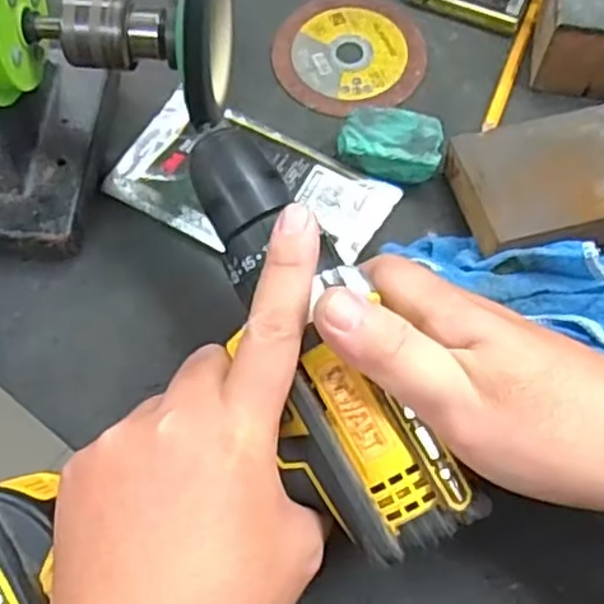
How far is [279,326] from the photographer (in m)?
0.284

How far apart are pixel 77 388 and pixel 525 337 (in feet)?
0.722

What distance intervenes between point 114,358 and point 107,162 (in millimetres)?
113

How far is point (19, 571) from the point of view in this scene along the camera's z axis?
307 millimetres

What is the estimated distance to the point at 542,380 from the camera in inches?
10.51

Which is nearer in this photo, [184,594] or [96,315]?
[184,594]

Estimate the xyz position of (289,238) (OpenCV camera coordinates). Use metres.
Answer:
(-0.005, -0.025, 0.297)

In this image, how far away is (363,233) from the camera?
0.403m

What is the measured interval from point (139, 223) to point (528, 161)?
20.6cm

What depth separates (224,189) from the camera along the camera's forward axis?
0.326 m

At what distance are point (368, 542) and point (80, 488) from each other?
11.2 cm

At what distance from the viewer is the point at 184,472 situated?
0.267m

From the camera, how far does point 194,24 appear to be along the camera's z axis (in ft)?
1.015

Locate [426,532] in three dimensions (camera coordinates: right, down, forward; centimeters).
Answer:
(4.7, 8.8, 28.8)

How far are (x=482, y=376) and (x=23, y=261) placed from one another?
0.255 meters

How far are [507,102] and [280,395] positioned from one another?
0.829ft

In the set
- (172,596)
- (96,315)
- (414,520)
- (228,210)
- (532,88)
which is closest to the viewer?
(172,596)

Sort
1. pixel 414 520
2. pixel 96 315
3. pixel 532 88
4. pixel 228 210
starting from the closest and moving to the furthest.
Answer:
pixel 414 520 → pixel 228 210 → pixel 96 315 → pixel 532 88

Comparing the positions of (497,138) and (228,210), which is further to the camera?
(497,138)

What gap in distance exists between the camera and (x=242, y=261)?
0.313m

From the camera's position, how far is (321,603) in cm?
33.5

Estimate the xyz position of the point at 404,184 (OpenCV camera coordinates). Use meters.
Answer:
(0.056, -0.064, 0.416)

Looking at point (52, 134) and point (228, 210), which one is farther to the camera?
point (52, 134)
